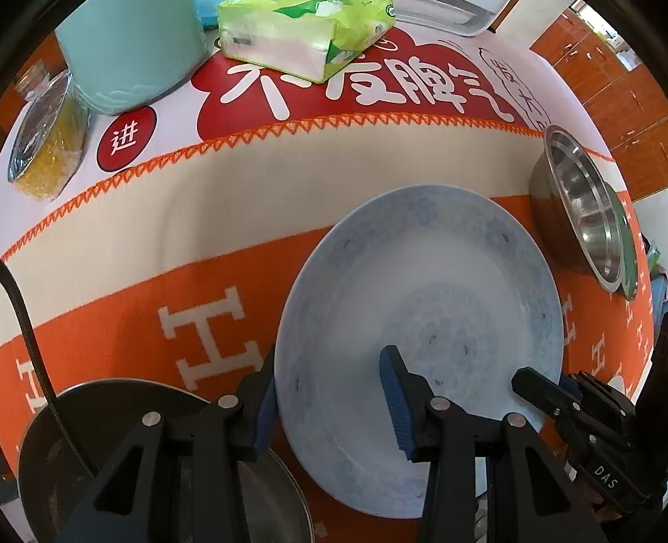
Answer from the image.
Please tell me the depth of point (179, 149) as seen from the camera. (in inches)
about 5.3 inches

If I drew a straight line from point (228, 223) to point (409, 362), how long would it be, in inches?
about 4.7 inches

Distance of point (435, 442) relative to point (477, 425), in inches?
about 0.7 inches

How far apart, point to point, are point (179, 149) and point (471, 156), in inches?
about 8.3 inches

How far is point (435, 442) from me, looking through this camera, in inches?
about 2.4 inches

Compute the depth of point (228, 223) in camera coordinates. (in inches)
about 5.2 inches

